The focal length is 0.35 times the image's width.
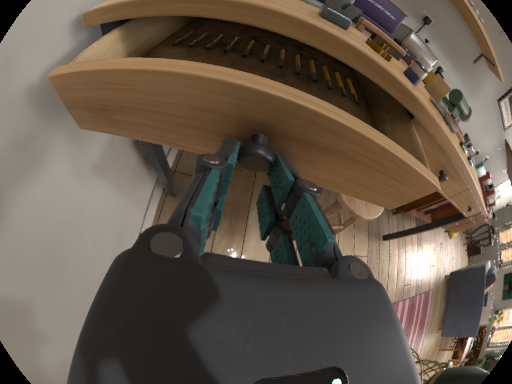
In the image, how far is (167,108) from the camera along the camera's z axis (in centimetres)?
11.3

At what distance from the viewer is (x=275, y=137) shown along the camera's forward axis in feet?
0.430

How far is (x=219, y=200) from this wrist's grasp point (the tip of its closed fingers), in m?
0.027

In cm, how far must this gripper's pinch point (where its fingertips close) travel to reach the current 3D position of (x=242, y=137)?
4.0

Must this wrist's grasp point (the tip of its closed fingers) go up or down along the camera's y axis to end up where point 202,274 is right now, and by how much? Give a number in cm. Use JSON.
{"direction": "down", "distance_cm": 2.1}

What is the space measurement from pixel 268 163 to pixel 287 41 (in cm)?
39.8

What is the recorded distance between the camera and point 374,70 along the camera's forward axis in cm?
13.8

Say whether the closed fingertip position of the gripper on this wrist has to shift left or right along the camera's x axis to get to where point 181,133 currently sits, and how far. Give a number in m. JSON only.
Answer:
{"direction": "left", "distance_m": 0.060}

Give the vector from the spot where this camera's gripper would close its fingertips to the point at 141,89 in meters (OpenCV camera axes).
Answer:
(-0.077, -0.069, -0.034)

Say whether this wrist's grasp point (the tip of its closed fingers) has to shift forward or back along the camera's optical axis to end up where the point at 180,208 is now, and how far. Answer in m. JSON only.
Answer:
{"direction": "back", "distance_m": 0.073}

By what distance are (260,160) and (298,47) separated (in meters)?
0.386

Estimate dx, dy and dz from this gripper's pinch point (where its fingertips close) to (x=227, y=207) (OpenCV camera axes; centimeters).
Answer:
(-13.2, 7.9, 72.1)

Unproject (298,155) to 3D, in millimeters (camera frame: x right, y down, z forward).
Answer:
(36, -31, 147)

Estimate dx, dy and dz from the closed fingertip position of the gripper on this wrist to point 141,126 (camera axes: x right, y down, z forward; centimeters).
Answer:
(-10.1, -5.6, 0.5)

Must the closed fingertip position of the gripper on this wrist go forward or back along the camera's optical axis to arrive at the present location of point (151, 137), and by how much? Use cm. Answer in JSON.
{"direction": "forward", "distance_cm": 2.1}

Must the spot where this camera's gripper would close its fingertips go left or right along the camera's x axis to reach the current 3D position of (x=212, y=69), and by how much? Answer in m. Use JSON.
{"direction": "left", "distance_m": 0.022}

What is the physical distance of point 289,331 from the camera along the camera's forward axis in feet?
0.084

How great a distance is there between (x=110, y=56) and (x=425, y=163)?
43.4cm

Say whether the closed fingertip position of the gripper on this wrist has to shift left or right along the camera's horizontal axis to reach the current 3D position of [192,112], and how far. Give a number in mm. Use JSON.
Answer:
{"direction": "left", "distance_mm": 41}

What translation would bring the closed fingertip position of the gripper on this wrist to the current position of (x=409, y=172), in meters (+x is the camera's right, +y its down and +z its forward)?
(0.156, -0.014, 0.000)
